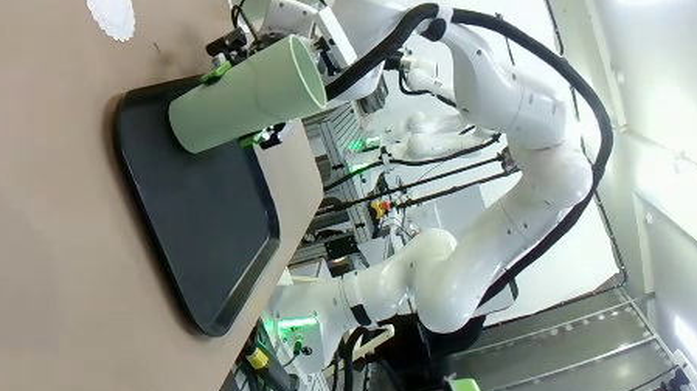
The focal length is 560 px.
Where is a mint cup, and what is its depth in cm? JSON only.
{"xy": [278, 86], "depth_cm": 54.4}
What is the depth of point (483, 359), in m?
3.59
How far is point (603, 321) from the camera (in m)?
3.60
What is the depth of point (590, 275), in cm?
360.0
